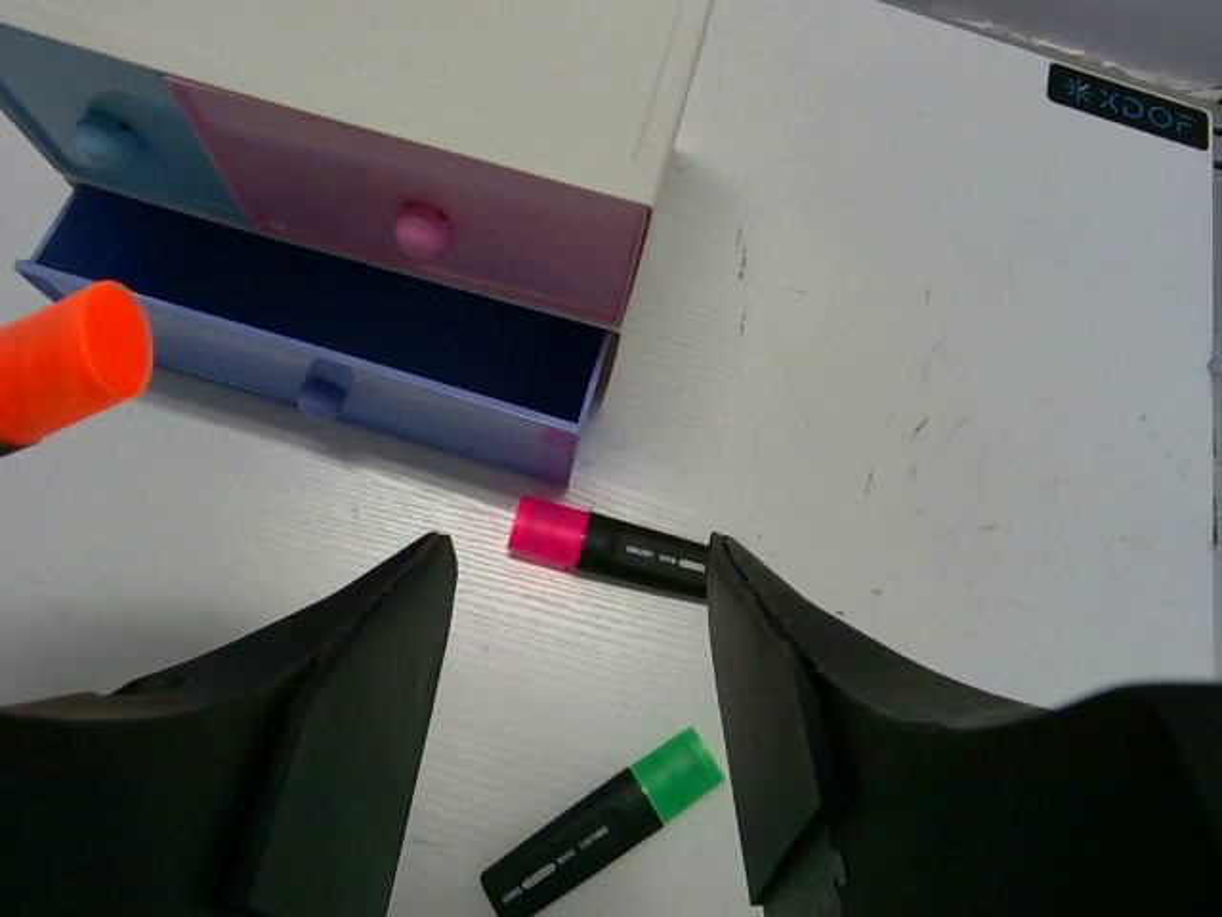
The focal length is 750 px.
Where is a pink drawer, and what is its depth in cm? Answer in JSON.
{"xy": [319, 182], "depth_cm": 25.2}
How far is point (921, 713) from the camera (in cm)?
6.6
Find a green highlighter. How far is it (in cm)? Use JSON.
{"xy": [676, 774], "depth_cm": 31.0}
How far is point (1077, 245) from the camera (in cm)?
43.8
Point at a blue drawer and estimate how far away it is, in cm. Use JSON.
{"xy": [104, 115], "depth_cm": 24.9}
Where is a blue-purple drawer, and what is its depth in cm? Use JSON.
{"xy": [516, 409], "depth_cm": 28.6}
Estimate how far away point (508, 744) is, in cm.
32.0
